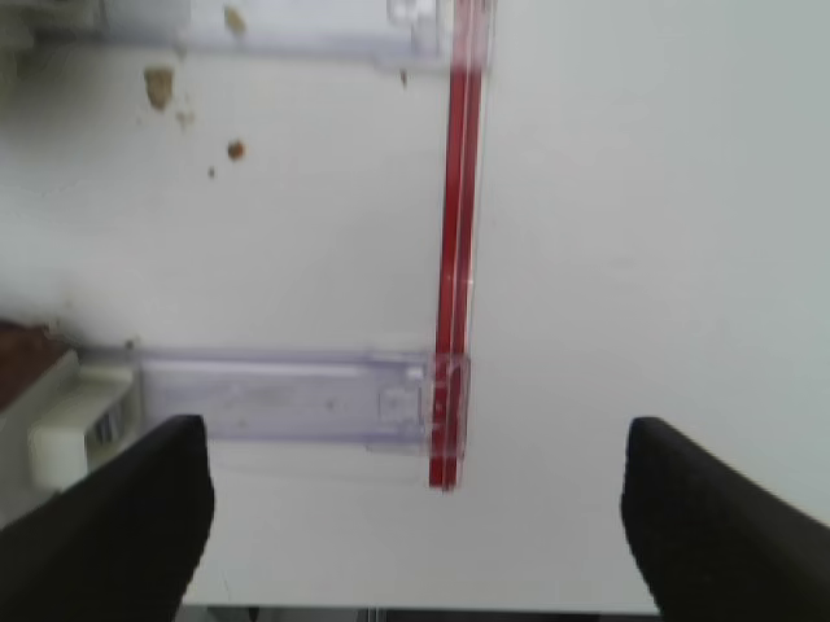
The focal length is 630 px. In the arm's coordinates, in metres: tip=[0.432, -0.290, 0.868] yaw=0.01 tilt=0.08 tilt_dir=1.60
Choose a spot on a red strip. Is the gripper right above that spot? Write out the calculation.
Red strip: at (454, 259)
Going straight down, the gripper lands at: (416, 297)
Offset right in the image ~ 0.013 m
Offset up in the image ~ 0.014 m
Image right, in the arm's axes = (cos(yaw), sin(yaw)) = (cos(0.01), sin(0.01)) = (1.000, 0.010)
Image up, in the arm's axes = (-sin(yaw), cos(yaw)) = (-0.010, 1.000)
Move = offset right * image right + offset up * image up = 0.013 * (1.000, 0.010) + 0.014 * (-0.010, 1.000) = (0.013, 0.014) m
New position = tip + move = (0.432, -0.290) + (0.013, 0.014) = (0.445, -0.276) m
Distance to move = sqrt(0.013**2 + 0.014**2) = 0.019 m
Lined up (within 0.02 m)? 0.019 < 0.02, so yes
